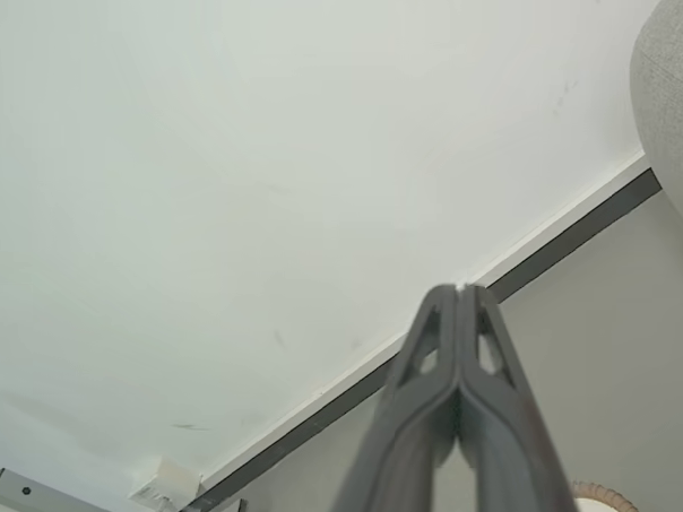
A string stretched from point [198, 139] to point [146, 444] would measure 0.620 m.
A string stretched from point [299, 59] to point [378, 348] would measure 0.467 m.
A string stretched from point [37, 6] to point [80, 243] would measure 0.308 m.
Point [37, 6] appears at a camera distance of 0.673 m.
